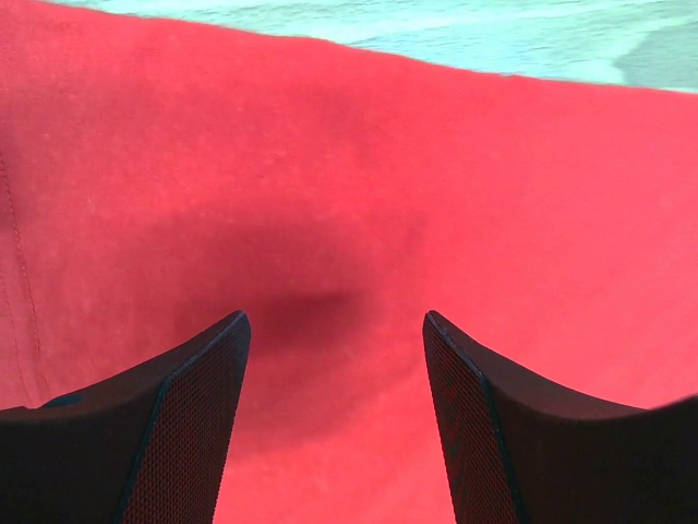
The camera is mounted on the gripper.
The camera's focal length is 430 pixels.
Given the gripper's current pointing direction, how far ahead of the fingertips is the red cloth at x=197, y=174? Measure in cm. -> 3.8 centimeters
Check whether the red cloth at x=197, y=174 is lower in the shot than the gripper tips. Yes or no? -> no
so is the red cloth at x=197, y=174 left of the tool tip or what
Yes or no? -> yes
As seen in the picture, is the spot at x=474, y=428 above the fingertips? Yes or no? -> no
